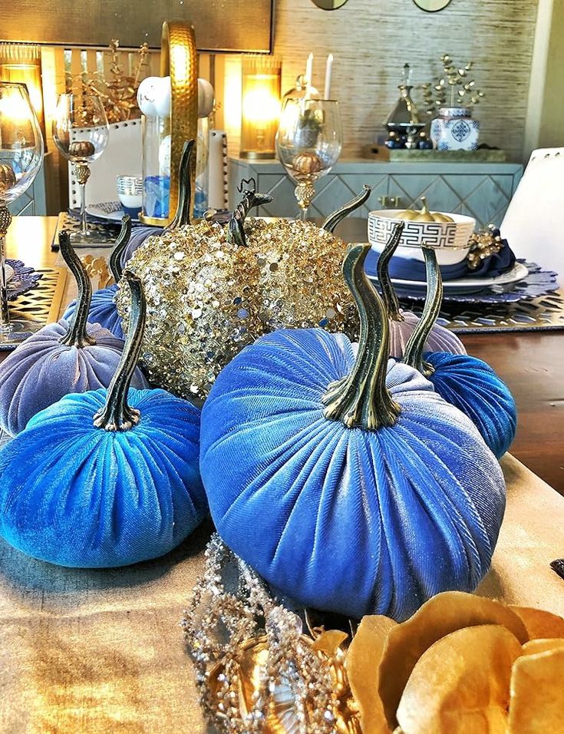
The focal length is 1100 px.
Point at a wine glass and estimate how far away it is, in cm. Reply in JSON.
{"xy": [82, 148], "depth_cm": 182.9}
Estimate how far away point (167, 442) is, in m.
0.71
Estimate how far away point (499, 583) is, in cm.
71.3
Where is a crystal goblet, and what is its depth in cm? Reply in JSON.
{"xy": [308, 143], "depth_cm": 158.9}
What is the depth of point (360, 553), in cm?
65.5
